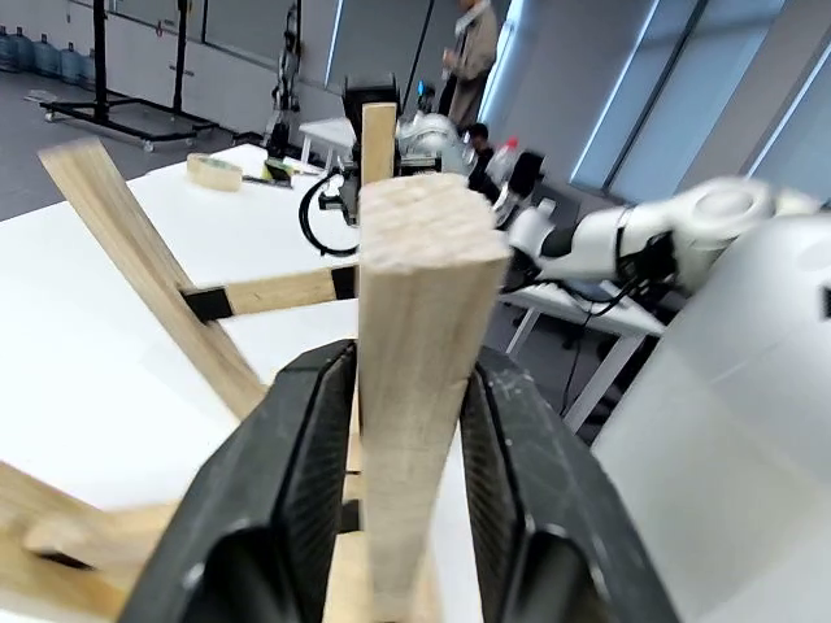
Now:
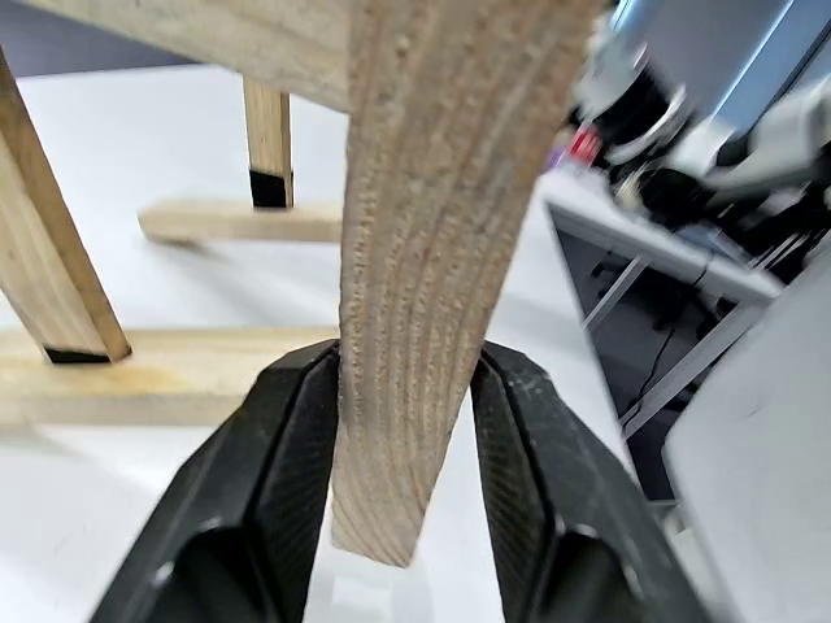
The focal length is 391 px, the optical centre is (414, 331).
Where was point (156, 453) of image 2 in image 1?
out of view
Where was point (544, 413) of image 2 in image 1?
on the gripper
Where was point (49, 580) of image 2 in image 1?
out of view
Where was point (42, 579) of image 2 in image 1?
out of view
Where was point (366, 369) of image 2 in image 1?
moved
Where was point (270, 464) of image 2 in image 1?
on the gripper
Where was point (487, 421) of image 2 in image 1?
on the gripper
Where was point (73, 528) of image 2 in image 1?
out of view
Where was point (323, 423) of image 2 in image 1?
on the gripper
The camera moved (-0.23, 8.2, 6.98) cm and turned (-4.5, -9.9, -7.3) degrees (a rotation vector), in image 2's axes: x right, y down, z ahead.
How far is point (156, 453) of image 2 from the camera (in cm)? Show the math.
In image 1: out of view, so can't triangulate
Depth: about 17.7 cm
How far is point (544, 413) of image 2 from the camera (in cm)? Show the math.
In image 1: it moves with the camera, so can't triangulate
Depth: about 6.6 cm
